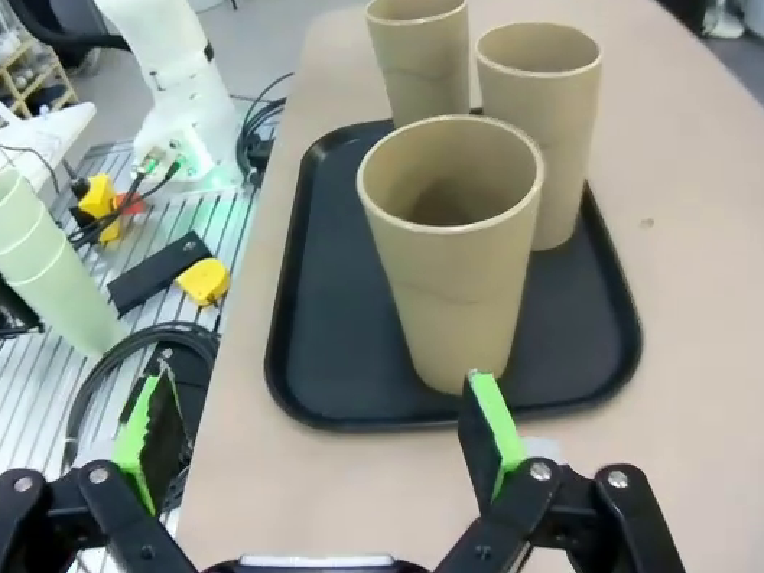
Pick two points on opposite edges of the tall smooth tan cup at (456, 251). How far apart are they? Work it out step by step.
Real size ≈ 7.3 cm
Endpoints: (387, 274), (533, 227)
Size in pixels = sqrt((533 - 387)^2 + (274 - 227)^2) = 153 px
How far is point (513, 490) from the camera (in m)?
0.09
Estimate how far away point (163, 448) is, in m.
0.12
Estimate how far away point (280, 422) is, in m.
0.34
